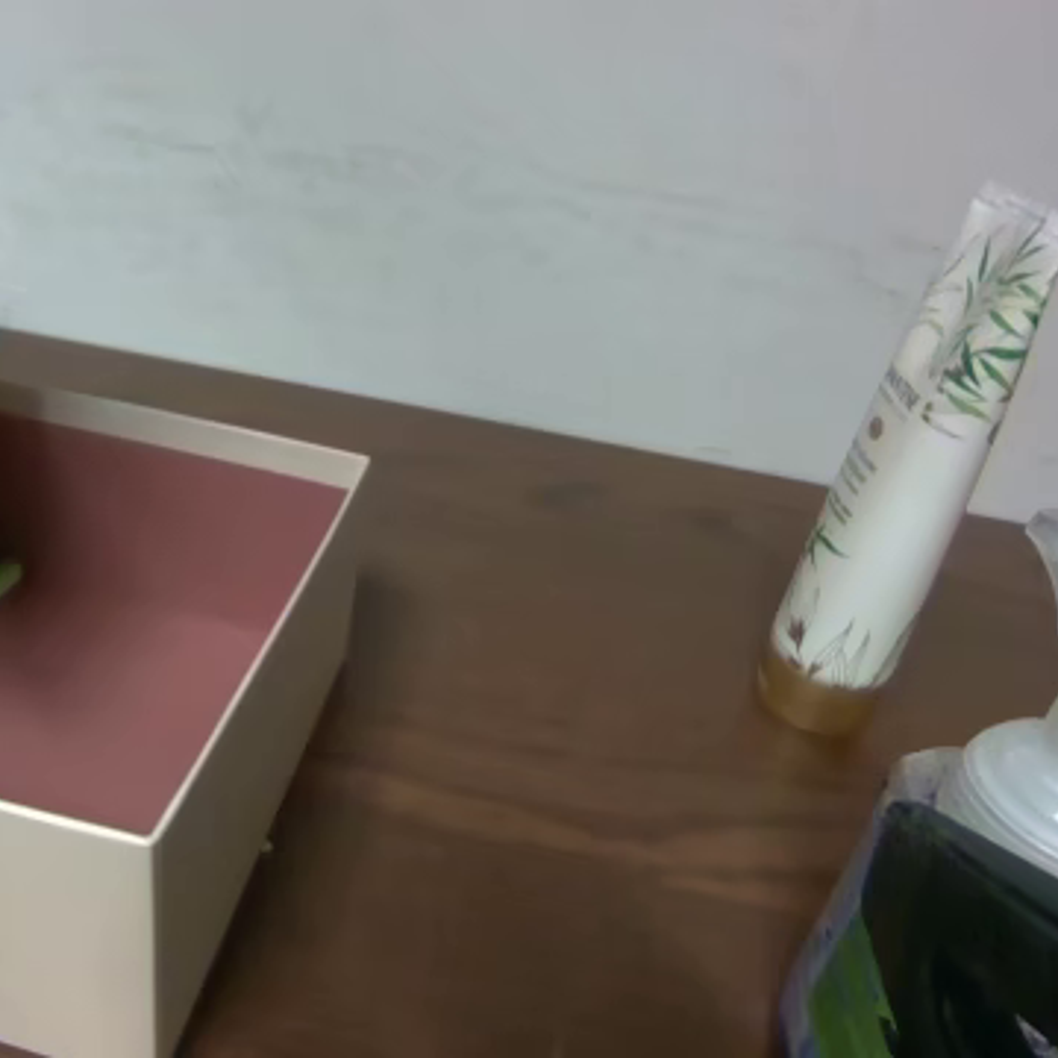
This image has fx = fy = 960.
the tube estimated length:
0.204 m
